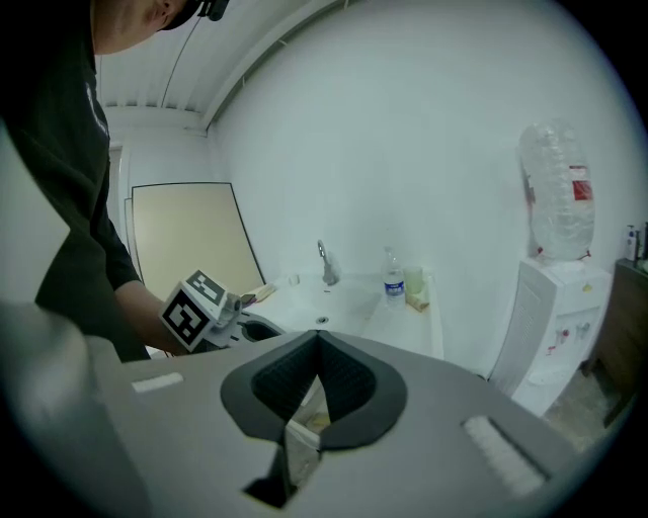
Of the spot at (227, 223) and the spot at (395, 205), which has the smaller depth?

spot at (395, 205)

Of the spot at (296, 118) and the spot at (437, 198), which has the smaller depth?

spot at (437, 198)

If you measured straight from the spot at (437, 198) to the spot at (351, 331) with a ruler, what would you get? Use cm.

68.0

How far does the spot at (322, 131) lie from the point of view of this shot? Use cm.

72.2

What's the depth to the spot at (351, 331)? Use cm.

62.9

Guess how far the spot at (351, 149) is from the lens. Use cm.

67.0

